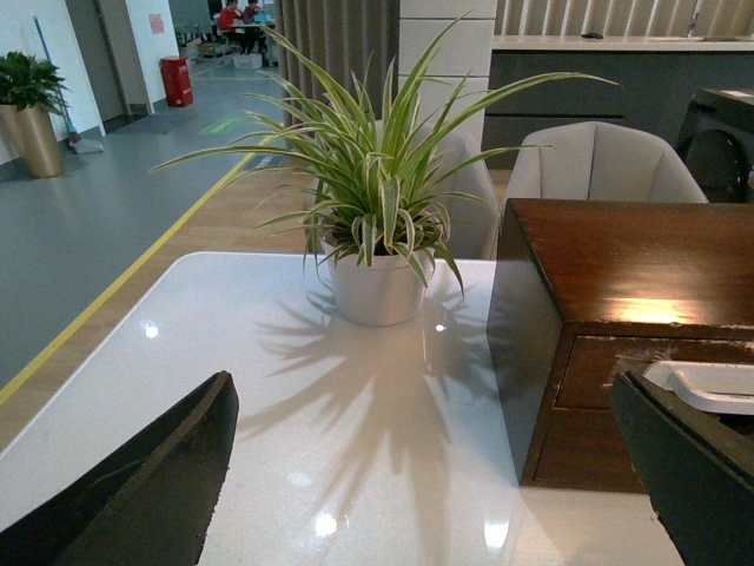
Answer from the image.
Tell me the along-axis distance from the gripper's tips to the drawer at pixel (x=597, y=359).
It's 21.2 cm.
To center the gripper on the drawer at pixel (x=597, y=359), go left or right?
Right!
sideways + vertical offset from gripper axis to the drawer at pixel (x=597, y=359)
The gripper should go 16.5 cm to the right and 16.4 cm down.
